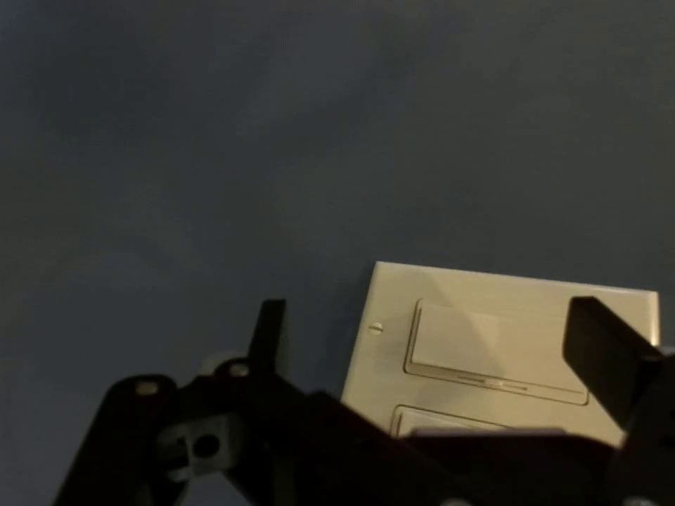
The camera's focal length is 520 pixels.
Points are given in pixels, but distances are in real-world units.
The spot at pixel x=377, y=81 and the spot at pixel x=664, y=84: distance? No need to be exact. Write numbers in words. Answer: Fifteen centimetres
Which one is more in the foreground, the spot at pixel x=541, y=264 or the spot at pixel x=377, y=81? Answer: The spot at pixel x=541, y=264
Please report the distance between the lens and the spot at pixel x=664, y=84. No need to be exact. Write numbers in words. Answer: Twenty-seven centimetres
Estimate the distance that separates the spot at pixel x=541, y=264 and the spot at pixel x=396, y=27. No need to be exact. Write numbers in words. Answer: Nineteen centimetres
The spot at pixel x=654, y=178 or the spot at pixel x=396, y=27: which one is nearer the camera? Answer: The spot at pixel x=654, y=178
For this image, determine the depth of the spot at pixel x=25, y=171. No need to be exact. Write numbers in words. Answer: Thirty-four centimetres
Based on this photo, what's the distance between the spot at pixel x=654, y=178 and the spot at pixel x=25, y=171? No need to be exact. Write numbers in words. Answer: Thirty-seven centimetres
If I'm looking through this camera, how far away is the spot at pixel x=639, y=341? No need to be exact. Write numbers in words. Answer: Thirteen centimetres
